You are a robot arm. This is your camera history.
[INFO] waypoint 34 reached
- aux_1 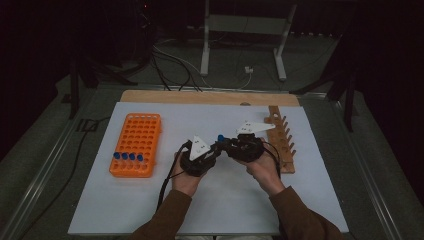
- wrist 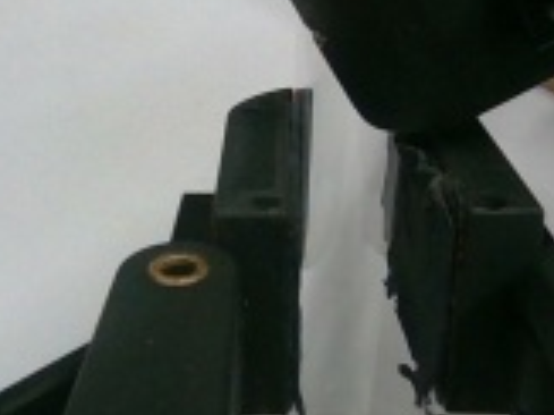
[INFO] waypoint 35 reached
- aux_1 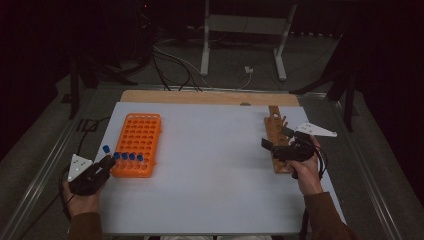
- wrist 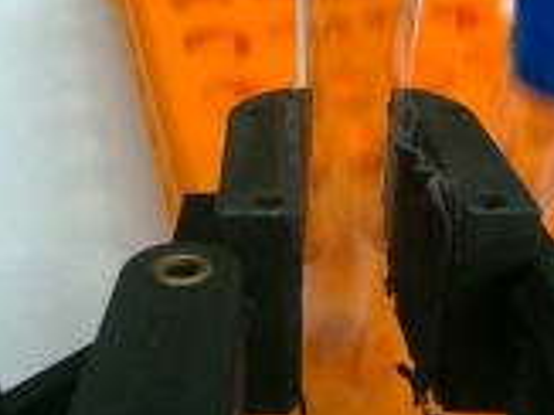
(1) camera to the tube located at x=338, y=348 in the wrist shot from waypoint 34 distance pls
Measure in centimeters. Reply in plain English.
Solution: Along the camera's viewing axis, the tube located at x=338, y=348 in the wrist shot from waypoint 34 is 10.3 cm out.
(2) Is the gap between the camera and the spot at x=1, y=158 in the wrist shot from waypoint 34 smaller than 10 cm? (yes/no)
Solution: No
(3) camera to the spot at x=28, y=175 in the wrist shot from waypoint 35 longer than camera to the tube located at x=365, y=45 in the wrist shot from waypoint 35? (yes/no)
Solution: Yes
